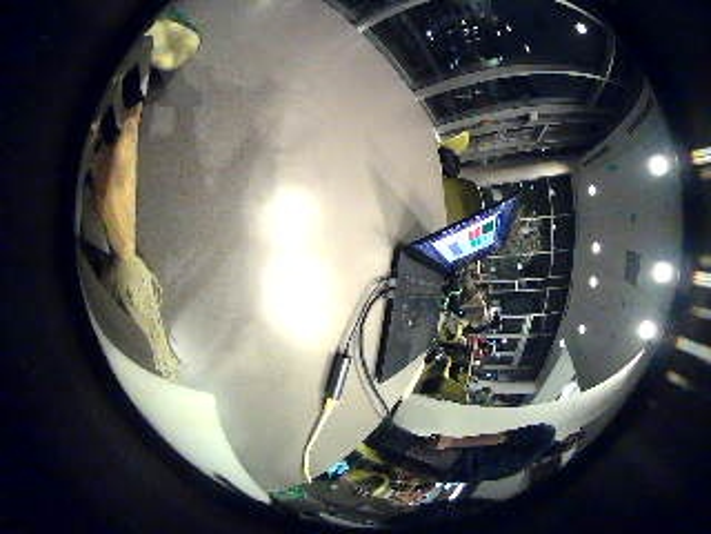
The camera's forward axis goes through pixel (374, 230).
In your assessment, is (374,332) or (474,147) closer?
(374,332)

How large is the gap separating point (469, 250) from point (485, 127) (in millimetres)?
3412

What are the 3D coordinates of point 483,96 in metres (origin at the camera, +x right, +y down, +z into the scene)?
(1.799, -2.141, 2.087)

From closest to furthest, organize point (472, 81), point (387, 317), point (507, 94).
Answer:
point (387, 317), point (472, 81), point (507, 94)

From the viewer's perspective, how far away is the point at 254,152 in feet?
0.40

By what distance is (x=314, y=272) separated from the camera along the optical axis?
167mm

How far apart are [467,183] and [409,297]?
878mm

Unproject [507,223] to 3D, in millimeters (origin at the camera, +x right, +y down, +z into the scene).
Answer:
(276, 2, 299)

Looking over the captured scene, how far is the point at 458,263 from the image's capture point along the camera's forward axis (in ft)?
1.55

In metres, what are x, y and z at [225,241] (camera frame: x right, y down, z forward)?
(-0.116, 0.014, 0.099)

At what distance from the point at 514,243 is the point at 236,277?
538.9 centimetres

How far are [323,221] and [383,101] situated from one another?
0.33 metres

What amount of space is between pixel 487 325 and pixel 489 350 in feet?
6.73

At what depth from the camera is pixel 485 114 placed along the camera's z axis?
7.254 feet

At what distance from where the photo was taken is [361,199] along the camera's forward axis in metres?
0.24

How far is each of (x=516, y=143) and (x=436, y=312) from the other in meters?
4.05

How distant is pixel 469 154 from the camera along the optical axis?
11.795 ft

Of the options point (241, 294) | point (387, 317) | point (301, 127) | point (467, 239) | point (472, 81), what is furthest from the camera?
point (472, 81)

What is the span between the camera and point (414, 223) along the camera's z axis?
0.41 metres

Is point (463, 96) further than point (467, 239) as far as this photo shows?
Yes

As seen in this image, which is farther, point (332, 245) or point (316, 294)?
point (332, 245)

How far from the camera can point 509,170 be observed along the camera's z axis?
3.27 m

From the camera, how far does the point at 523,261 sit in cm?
404.2
